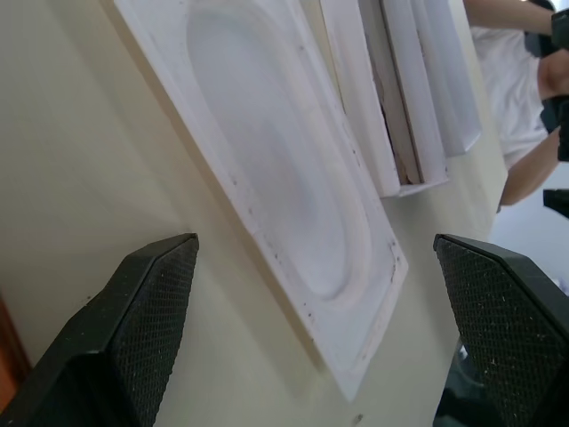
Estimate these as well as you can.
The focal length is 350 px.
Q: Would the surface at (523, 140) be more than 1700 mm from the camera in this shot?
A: no
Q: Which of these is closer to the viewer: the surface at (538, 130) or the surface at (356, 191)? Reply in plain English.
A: From the camera's viewpoint, the closer of the surface at (538, 130) and the surface at (356, 191) is the surface at (356, 191).
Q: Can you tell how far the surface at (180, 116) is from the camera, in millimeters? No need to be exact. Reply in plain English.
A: The distance from the camera to the surface at (180, 116) is 106 mm.
